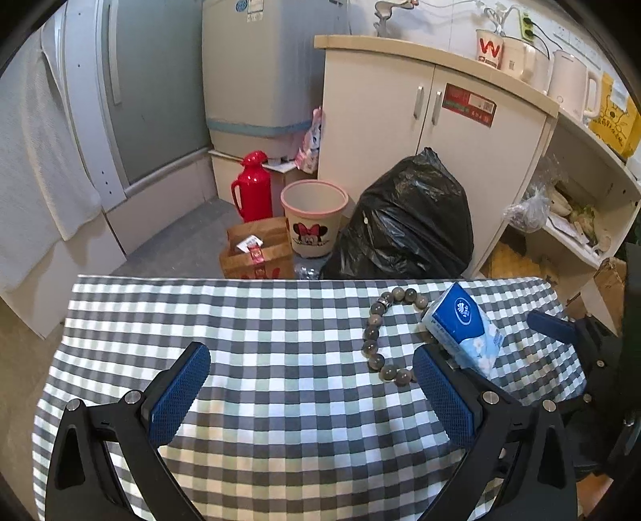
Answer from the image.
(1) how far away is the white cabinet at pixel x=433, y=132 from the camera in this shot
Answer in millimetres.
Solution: 554 millimetres
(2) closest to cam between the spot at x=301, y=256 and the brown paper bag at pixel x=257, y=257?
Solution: The brown paper bag at pixel x=257, y=257
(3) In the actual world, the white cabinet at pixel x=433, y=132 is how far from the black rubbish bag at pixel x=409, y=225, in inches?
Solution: 11.3 inches
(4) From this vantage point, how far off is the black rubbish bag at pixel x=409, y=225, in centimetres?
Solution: 62.8 centimetres
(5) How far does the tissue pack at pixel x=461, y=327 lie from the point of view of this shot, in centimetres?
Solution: 15.8 centimetres
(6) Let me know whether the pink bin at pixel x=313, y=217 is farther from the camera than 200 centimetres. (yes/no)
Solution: No
